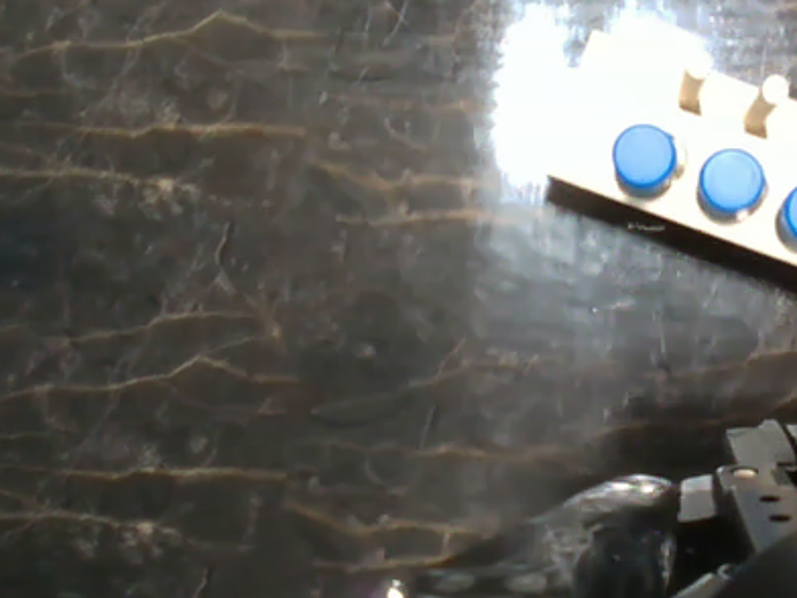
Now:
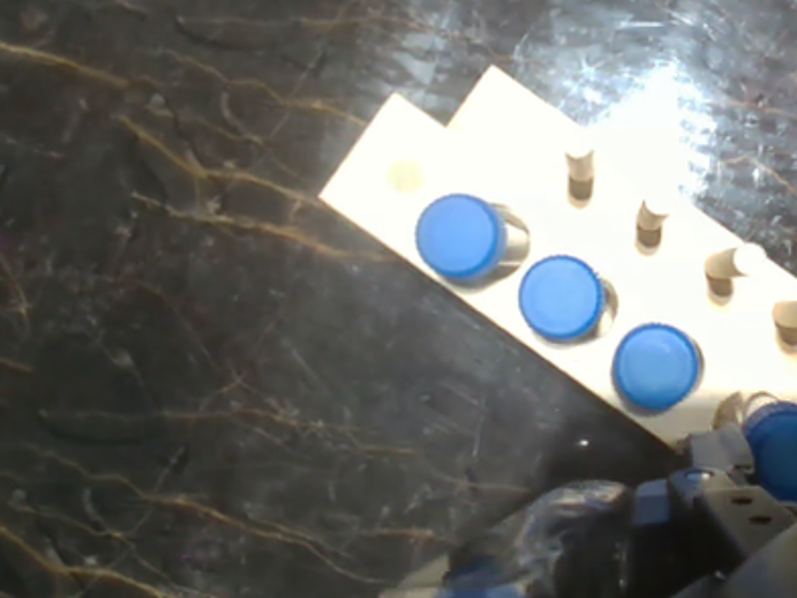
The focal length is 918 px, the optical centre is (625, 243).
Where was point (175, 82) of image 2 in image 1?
[344, 119]
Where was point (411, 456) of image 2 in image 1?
[615, 363]
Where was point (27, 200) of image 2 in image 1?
[254, 246]
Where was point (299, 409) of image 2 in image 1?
[516, 351]
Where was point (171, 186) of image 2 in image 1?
[366, 202]
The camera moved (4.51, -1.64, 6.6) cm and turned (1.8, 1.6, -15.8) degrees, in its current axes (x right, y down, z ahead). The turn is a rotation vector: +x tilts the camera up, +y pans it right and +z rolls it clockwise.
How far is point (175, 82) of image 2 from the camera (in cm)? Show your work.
Match in image 1: (344, 119)
Lens distortion: small
Without the rotation = (344, 119) rotated by (-1.8, -1.6, 15.8) degrees = (358, 72)
Parallax in x = 358 - 175 = 183 px
Pixels from centre = 358 - 625 = -267 px
Depth = (focal length * move right - pixels from centre * move ahead) / parallax = (918 * 4.51 - (-267) * 6.6) / 183 = (4140.18 - (-1762.2)) / 183 = 5902.38 / 183 = 32.3 cm
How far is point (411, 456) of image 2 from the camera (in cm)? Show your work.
Match in image 1: (615, 363)
Lens distortion: small
Without the rotation = (615, 363) rotated by (-1.8, -1.6, 15.8) degrees = (553, 381)
Parallax in x = 553 - 411 = 142 px
Pixels from centre = 553 - 625 = -72 px
Depth = (focal length * move right - pixels from centre * move ahead) / parallax = (918 * 4.51 - (-72) * 6.6) / 142 = (4140.18 - (-475.2)) / 142 = 4615.38 / 142 = 32.5 cm
